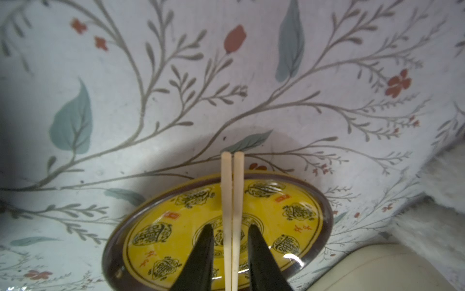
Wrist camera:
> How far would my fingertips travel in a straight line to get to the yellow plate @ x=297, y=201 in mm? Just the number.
50
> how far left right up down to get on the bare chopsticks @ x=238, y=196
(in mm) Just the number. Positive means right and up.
4, 26
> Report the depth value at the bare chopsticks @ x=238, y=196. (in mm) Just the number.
86
